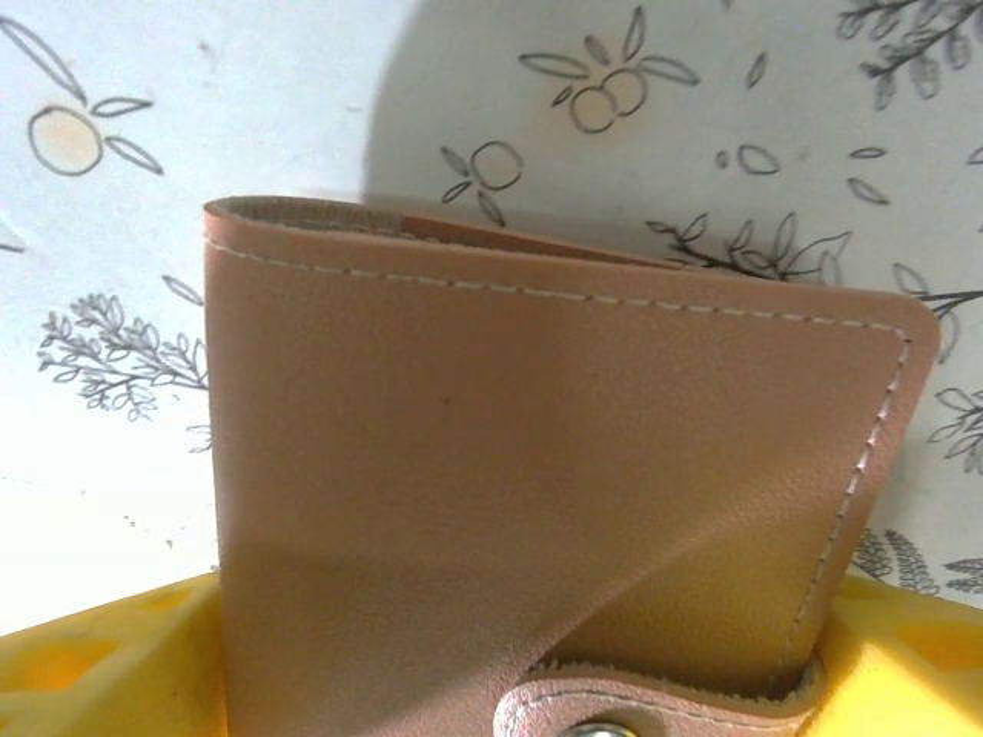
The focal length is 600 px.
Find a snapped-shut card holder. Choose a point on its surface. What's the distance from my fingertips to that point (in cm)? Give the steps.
Where the fingertips would meet: at (503, 596), depth ≈ 9.3 cm
Snapped-shut card holder: at (524, 461), depth ≈ 6.3 cm
Ahead = object depth − fingertip depth = 6.3 − 9.3 = -3.0 cm
Right of the fingertips ≈ 0.2 cm
Down from the fingertips ≈ -2.6 cm
Total distance = √(ahead² + right² + down²) = √((-3.0)² + 0.2² + (-2.6)²) = 4.0 cm
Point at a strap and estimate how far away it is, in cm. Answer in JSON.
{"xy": [661, 710], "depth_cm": 6.8}
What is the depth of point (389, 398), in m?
0.06
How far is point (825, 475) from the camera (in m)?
0.06
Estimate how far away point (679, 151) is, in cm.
7.0
